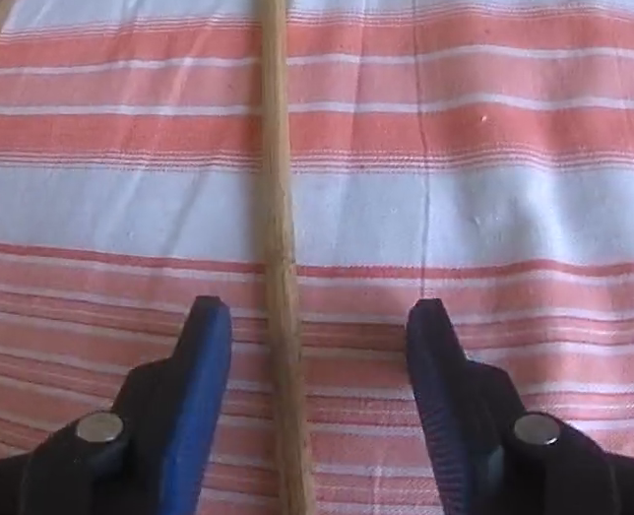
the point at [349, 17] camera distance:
17.1 cm
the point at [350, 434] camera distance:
12.5 cm
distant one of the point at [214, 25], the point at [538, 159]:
The point at [214, 25]
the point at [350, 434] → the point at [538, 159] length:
8.1 cm
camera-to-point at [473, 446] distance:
8.0 cm
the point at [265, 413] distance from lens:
13.0 cm
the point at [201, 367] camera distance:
9.9 cm
